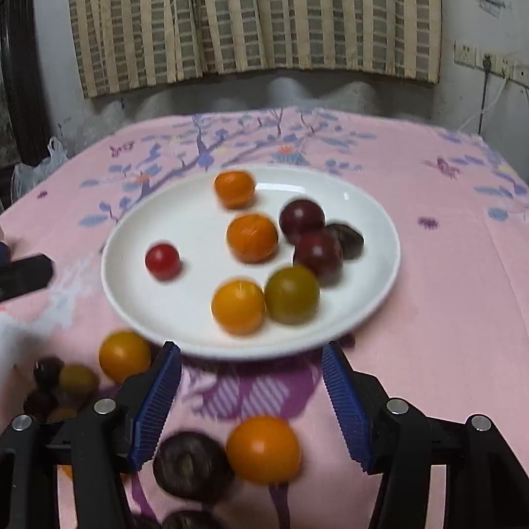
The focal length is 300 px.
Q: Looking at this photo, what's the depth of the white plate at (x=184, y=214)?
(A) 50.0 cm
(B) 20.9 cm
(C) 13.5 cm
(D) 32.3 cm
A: D
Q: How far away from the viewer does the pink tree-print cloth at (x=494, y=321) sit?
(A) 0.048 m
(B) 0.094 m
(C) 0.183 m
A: C
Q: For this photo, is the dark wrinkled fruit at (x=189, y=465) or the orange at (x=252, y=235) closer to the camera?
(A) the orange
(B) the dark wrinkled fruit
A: B
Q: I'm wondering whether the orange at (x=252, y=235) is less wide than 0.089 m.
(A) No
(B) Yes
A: B
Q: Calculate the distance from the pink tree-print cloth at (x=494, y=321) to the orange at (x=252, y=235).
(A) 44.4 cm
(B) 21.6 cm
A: B
